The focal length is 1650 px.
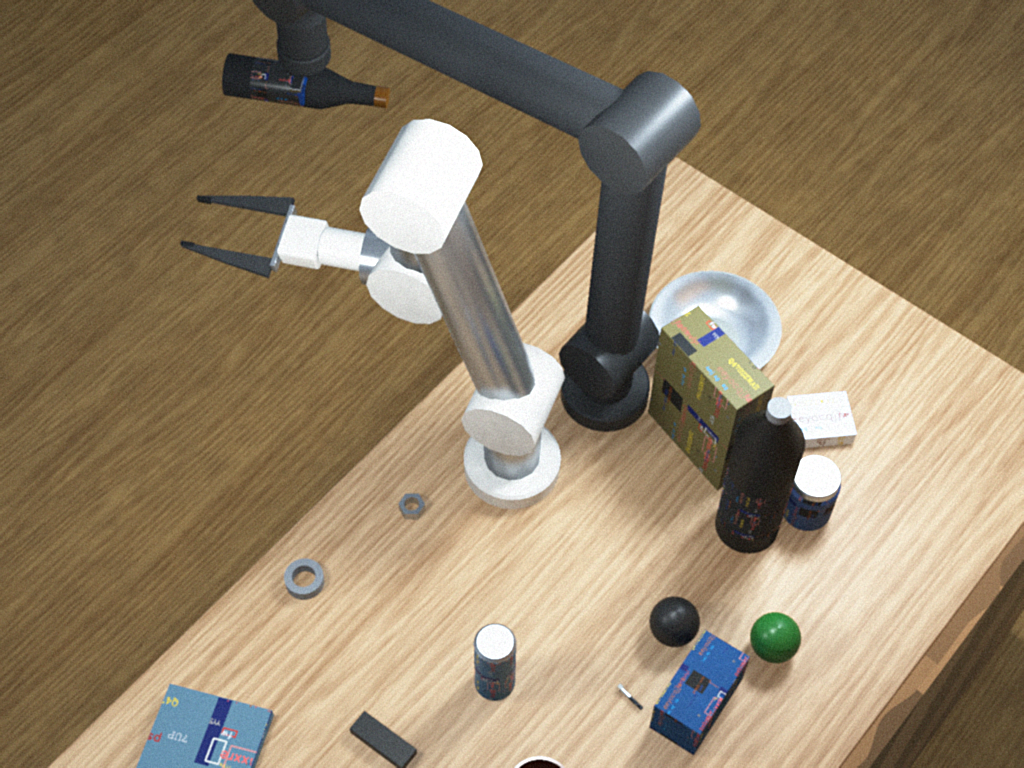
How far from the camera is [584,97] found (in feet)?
6.20

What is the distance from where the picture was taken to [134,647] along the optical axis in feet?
9.52

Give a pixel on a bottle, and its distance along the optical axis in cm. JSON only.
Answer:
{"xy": [278, 85], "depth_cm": 230.3}

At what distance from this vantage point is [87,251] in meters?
3.36

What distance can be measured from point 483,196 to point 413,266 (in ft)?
4.94

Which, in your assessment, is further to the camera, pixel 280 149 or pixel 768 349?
pixel 280 149

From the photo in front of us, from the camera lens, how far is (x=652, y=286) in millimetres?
2491

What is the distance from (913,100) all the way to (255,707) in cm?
218.6

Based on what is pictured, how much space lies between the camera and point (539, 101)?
191.8 centimetres

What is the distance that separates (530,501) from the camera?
7.459 ft

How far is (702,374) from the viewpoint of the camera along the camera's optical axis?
2.15m

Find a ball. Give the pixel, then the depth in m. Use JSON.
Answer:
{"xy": [674, 621], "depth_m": 2.128}

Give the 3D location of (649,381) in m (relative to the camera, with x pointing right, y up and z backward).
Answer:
(0.197, 0.004, -2.363)

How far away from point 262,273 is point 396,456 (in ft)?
1.28

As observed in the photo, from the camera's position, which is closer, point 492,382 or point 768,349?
point 492,382

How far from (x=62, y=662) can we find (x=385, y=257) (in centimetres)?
126.3

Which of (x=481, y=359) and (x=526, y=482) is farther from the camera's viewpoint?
(x=526, y=482)

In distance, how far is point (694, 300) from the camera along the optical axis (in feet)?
8.07

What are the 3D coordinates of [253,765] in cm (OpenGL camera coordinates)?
(-32.6, -48.0, -207.3)
